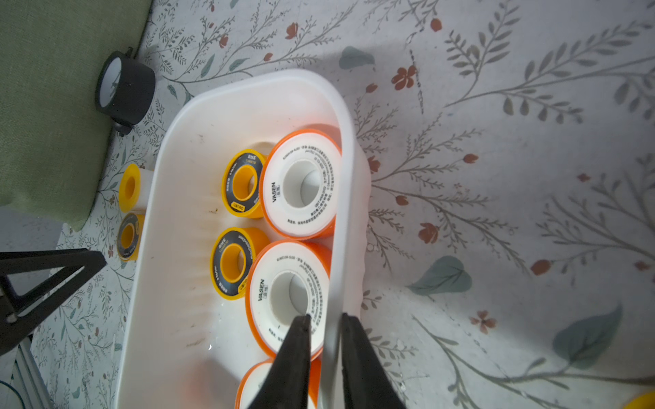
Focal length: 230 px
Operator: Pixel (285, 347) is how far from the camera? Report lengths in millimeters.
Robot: 75 mm or so.
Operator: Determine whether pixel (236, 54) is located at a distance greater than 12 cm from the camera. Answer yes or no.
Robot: Yes.
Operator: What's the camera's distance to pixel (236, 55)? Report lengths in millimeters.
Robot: The camera is 259 mm from pixel (236, 55).
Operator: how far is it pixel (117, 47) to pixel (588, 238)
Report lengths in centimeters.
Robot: Around 55.9 cm.
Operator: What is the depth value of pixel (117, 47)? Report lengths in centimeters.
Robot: 35.3 cm or so.
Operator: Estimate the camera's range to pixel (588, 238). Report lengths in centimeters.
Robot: Depth: 10.7 cm.
